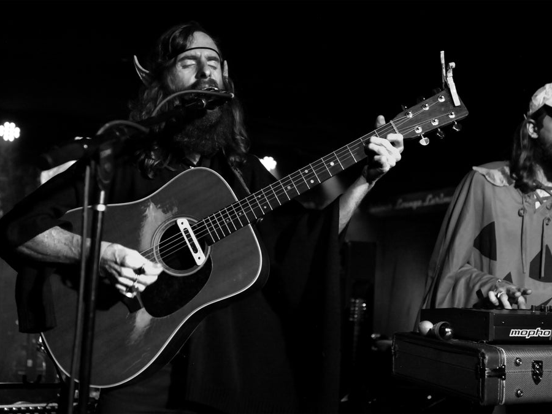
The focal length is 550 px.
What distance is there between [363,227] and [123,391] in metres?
10.2

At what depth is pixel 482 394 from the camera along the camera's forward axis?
214cm

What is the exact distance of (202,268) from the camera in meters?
2.23

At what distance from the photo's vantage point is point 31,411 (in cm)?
377

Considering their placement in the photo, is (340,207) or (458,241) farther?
(458,241)

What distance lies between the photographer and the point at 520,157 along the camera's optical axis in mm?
2981

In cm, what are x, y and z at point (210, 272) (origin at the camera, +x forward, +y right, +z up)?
(222, -27, -26)

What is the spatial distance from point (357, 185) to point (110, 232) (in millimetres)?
1055

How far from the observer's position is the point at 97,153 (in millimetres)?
1706

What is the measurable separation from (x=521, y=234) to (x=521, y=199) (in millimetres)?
202

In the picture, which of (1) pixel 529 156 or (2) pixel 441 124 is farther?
(1) pixel 529 156

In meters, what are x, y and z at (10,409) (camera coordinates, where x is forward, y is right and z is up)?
(3.78, -1.81, -1.38)

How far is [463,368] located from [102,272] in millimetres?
1512

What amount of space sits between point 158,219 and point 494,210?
1.72 metres

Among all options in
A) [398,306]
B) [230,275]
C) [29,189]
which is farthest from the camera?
[398,306]

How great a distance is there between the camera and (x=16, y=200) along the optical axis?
8.99 m

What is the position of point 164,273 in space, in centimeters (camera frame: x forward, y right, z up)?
(223, -45, -27)

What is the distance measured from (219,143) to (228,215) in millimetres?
418

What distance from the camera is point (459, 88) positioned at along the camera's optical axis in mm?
6208

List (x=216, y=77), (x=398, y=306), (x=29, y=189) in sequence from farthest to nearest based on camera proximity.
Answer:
(x=398, y=306), (x=29, y=189), (x=216, y=77)

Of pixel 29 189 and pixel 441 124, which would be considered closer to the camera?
pixel 441 124

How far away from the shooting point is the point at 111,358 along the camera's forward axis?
2.16m

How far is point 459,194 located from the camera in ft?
9.79
